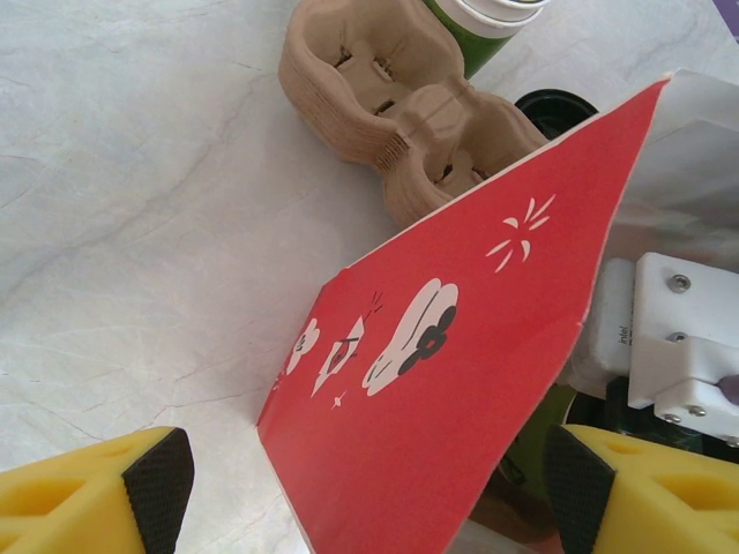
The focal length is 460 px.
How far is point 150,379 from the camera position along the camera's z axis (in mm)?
285

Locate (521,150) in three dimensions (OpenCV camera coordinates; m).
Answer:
(0.108, -0.087, 0.308)

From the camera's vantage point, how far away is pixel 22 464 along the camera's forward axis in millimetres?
257

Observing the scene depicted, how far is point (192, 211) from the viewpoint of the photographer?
1.036 feet

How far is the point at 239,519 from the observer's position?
28.2 cm

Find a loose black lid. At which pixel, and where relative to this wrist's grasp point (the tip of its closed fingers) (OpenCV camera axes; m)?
(555,110), offset (0.158, -0.174, 0.279)

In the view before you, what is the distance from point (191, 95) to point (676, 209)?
319 mm

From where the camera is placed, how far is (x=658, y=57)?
503 mm

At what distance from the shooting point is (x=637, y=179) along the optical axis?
5.12 inches

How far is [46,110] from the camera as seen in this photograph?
11.91 inches

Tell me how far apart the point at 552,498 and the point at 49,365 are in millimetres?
291

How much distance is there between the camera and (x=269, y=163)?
0.341m

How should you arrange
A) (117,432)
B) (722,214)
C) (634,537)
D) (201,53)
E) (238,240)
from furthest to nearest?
1. (201,53)
2. (238,240)
3. (117,432)
4. (722,214)
5. (634,537)

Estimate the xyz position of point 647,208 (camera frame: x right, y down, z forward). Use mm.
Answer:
(89, -22, 140)

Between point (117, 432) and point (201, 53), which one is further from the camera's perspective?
point (201, 53)

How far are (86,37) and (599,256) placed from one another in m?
0.382

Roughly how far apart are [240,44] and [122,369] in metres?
0.259

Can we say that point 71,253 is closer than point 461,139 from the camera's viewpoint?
Yes
